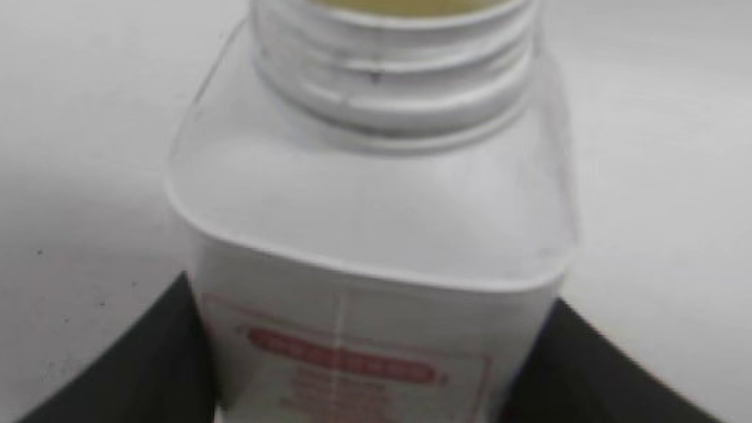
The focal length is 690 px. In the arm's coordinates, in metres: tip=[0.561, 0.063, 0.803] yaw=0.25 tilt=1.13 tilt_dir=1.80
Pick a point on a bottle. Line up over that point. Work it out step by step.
Bottle: pixel (391, 349)
Going straight down, the gripper lands at: (340, 407)
Offset right in the image ≈ 0.002 m
Offset up in the image ≈ -0.023 m, after correcting for the viewing angle (in raw pixels, the point is above the landing spot)
Image right, in the arm's axes = (cos(yaw), sin(yaw)) = (cos(0.25), sin(0.25)) = (0.969, 0.247)
Image up, in the arm's axes = (-sin(yaw), cos(yaw)) = (-0.247, 0.969)
Move = offset right × image right + offset up × image up = 0.002 × (0.969, 0.247) + (-0.023) × (-0.247, 0.969) = (0.008, -0.022) m
Goal = tip + move = (0.561, 0.063) + (0.008, -0.022) = (0.569, 0.041) m
Length of the move = √(0.008² + (-0.022)²) = 0.023 m
Lined up before the move (within 0.02 m)? 0.023 ≥ 0.02, so no
